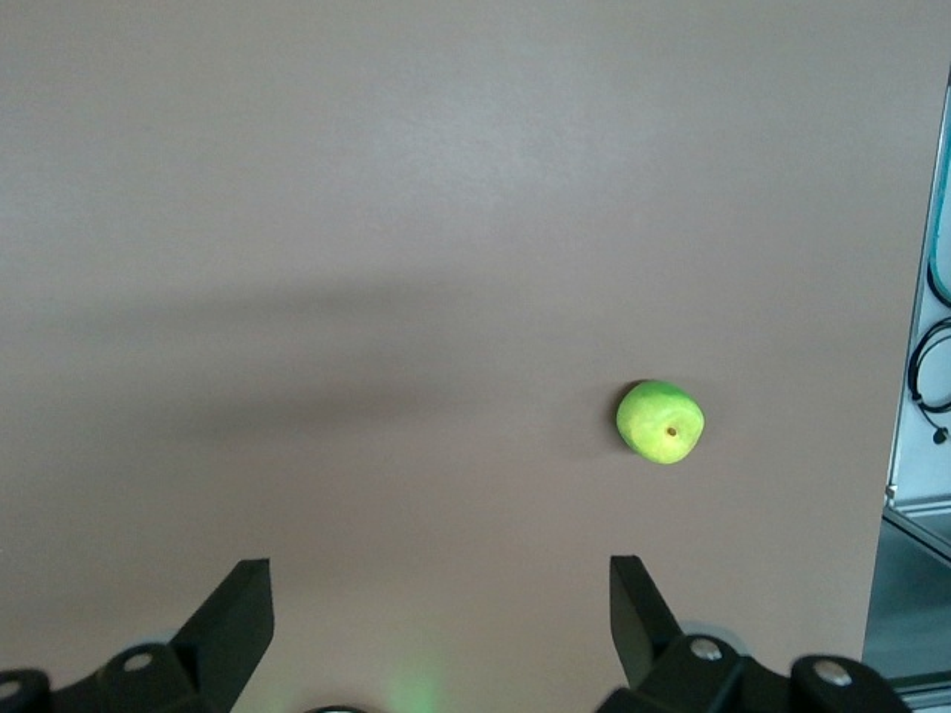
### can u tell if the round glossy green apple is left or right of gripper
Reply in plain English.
right

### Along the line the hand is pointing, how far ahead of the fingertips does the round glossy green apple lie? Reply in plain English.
Around 386 mm to go.

